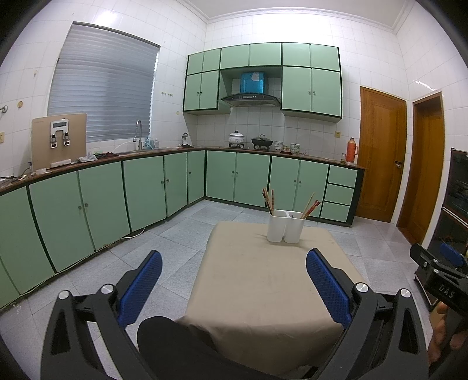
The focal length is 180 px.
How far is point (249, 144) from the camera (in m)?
2.77
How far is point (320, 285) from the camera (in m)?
0.10
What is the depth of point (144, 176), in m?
1.56
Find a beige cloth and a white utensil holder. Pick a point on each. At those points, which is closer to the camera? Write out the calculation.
Beige cloth: pixel (256, 304), depth ≈ 42.7 cm
White utensil holder: pixel (277, 221), depth ≈ 70.7 cm
Compare the depths: 42.7 < 70.7
Closer to the camera: beige cloth
